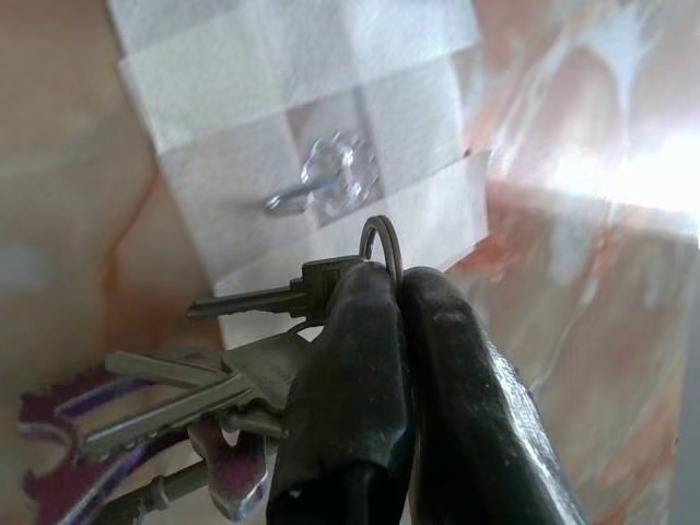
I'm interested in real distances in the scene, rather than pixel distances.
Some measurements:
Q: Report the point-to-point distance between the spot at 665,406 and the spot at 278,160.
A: approx. 12.7in
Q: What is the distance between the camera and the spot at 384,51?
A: approx. 4.7in
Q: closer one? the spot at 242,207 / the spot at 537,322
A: the spot at 242,207
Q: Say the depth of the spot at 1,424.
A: approx. 3.7in
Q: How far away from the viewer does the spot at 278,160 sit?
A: approx. 4.4in
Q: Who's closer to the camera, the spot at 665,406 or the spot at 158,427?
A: the spot at 158,427
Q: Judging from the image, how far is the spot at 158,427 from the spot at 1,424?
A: approx. 1.3in
